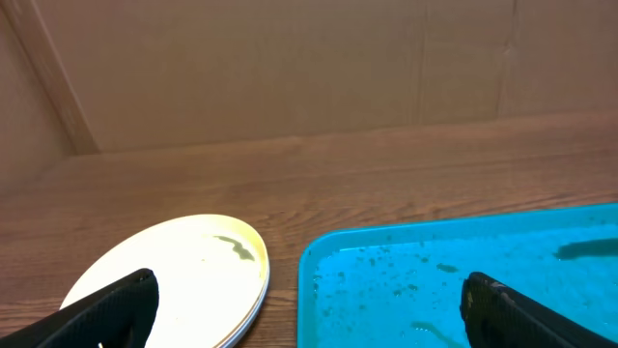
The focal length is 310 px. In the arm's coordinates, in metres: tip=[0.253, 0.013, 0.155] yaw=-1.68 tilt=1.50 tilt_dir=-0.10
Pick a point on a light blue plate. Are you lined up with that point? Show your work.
Light blue plate: pixel (382, 275)
Spot straight below the gripper: below the picture
Error right in the picture ~ 0.055 m
Error up in the picture ~ 0.147 m
Picture right, in the arm's axes = (cos(yaw), sin(yaw)) = (cos(-1.68), sin(-1.68)) = (-0.109, -0.994)
Picture up, in the arm's axes = (-sin(yaw), cos(yaw)) = (0.994, -0.109)
Move = error right * picture right + error up * picture up = 0.055 * (-0.109, -0.994) + 0.147 * (0.994, -0.109) = (0.140, -0.071) m
New position = tip + move = (0.253, 0.013) + (0.140, -0.071) = (0.393, -0.058) m
Length of the move = sqrt(0.140**2 + (-0.071)**2) = 0.157 m
Lined up (within 0.02 m)? 0.157 >= 0.02, so no
